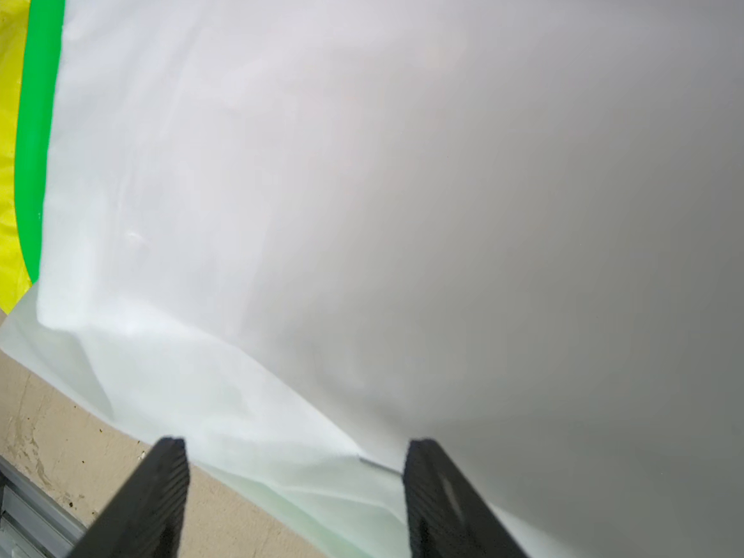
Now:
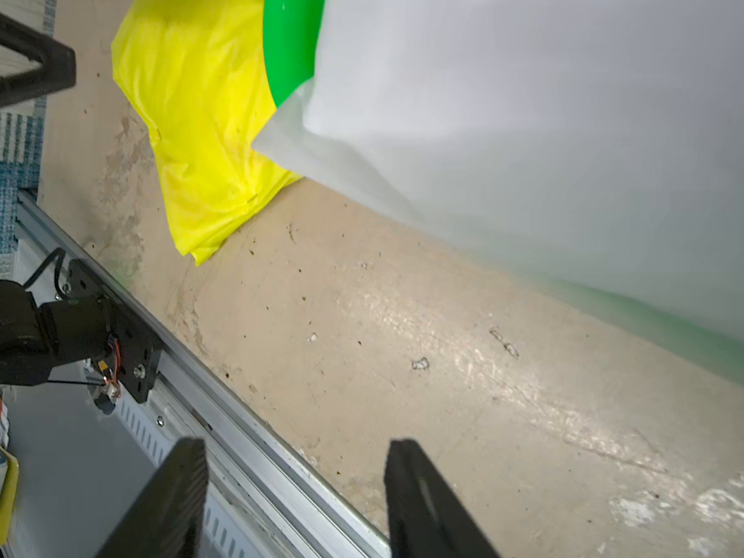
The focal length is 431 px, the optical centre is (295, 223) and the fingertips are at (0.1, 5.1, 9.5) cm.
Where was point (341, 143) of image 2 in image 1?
[65, 332]
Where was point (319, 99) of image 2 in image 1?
[45, 299]
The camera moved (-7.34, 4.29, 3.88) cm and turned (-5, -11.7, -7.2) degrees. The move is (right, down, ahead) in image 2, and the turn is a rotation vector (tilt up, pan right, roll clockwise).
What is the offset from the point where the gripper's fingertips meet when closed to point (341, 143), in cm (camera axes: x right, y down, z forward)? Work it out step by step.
In image 1: (65, 332)
Lens distortion: small
Corrected for the turn = (65, 332) rotated by (5, 11.7, 7.2) degrees = (162, 264)
Disparity in x = 162 − 341 = -179 px
Pixels from centre = 162 − 295 = -133 px
Depth = (focal length × move right − pixels from centre × move ahead) ÷ disparity = (431 × (-7.34) − (-133) × 3.88) ÷ (-179) = (-3163.54 − (-516.04)) ÷ (-179) = -2647.5 ÷ (-179) = 14.8 cm
Right of the camera ≈ 1.6 cm
Down from the camera ≈ -2.5 cm
From the fingertips = (right, down, depth) − fingertips = (1.6, -2.5, 14.8) − (0.1, 5.1, 9.5) = (1.5, -7.6, 5.3) cm
Between the fingers? no
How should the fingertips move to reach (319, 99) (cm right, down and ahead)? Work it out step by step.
In image 1: (45, 299)
Lens distortion: small
Corrected for the turn = (45, 299) rotated by (5, 11.7, 7.2) degrees = (148, 232)
Disparity in x = 148 − 319 = -171 px
Pixels from centre = 148 − 295 = -147 px
Depth = (focal length × move right − pixels from centre × move ahead) ÷ disparity = (431 × (-7.34) − (-147) × 3.88) ÷ (-171) = (-3163.54 − (-570.36)) ÷ (-171) = -2593.18 ÷ (-171) = 15.2 cm
Right of the camera ≈ 0.8 cm
Down from the camera ≈ -4.1 cm
From the fingertips = (right, down, depth) − fingertips = (0.8, -4.1, 15.2) − (0.1, 5.1, 9.5) = (0.7, -9.2, 5.7) cm
Between the fingers? no
